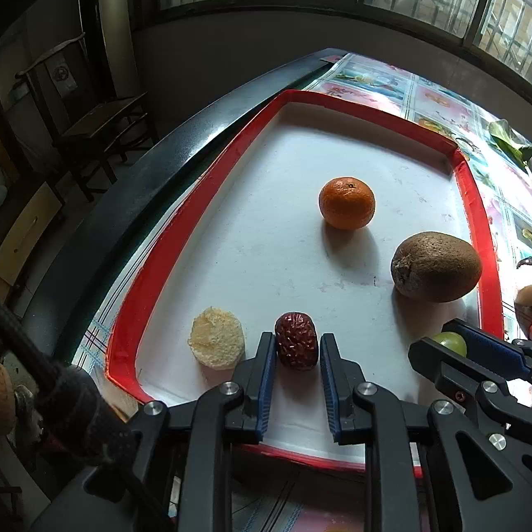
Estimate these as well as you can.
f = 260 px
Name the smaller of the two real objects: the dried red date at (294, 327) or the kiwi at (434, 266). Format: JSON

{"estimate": "dried red date"}

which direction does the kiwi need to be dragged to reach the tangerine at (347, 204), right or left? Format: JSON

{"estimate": "left"}

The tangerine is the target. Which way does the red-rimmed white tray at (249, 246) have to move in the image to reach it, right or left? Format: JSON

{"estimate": "right"}

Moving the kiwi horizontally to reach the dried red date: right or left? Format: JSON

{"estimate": "left"}

